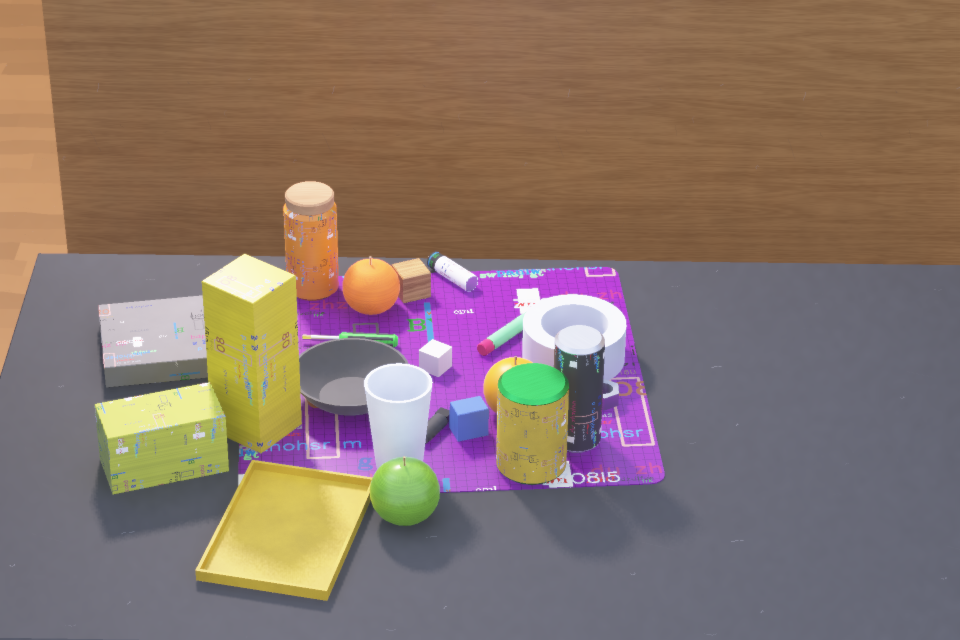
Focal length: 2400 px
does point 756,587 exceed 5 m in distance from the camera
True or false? false
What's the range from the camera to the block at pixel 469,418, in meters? 2.56 m
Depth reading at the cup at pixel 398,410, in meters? 2.46 m
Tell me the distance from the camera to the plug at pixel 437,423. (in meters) 2.58 m
